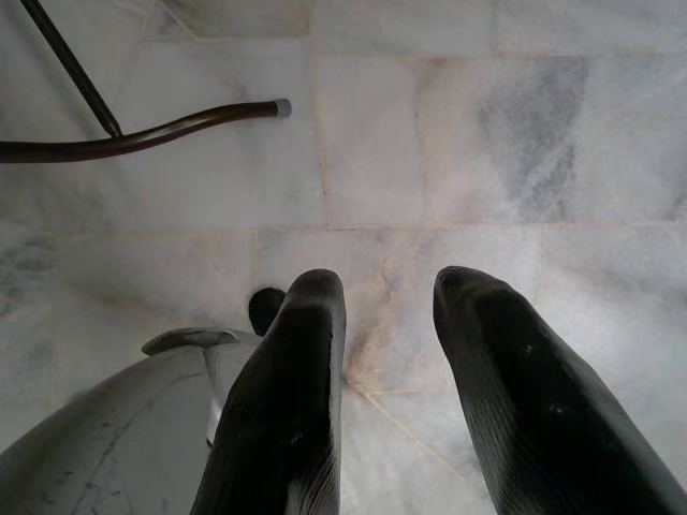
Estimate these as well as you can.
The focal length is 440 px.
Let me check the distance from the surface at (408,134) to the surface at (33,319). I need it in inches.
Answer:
Best guess: 25.9 inches.
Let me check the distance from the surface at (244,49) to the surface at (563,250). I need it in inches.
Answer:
Best guess: 23.3 inches.
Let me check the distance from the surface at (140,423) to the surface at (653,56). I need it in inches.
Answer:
Best guess: 32.9 inches.
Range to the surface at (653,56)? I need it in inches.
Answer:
Around 26.2 inches.
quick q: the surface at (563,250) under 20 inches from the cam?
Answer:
no
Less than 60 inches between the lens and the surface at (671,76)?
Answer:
yes
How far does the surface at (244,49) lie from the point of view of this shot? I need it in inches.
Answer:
The camera is 27.2 inches from the surface at (244,49).
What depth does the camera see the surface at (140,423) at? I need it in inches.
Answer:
6.1 inches from the camera.
